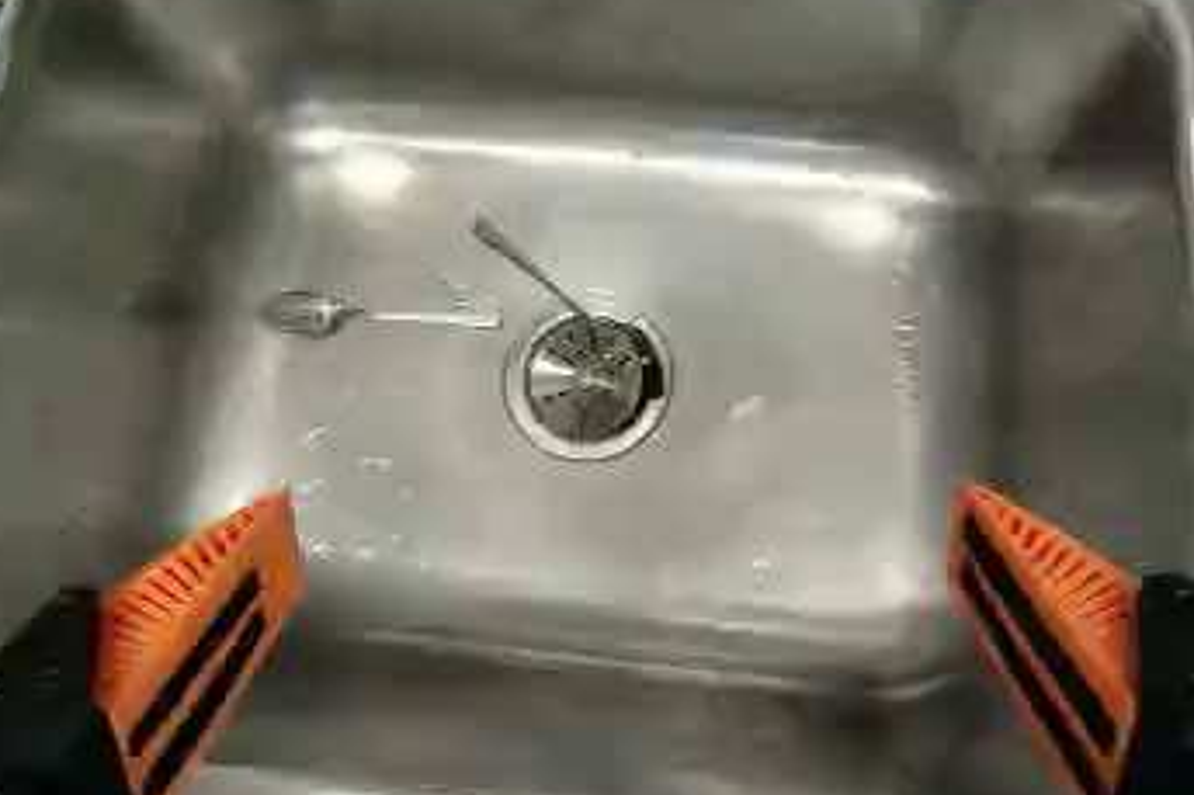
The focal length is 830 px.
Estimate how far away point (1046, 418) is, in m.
0.44
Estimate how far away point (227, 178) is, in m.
0.50
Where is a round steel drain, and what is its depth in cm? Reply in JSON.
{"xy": [591, 380], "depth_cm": 53.9}
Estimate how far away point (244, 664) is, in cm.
15.9
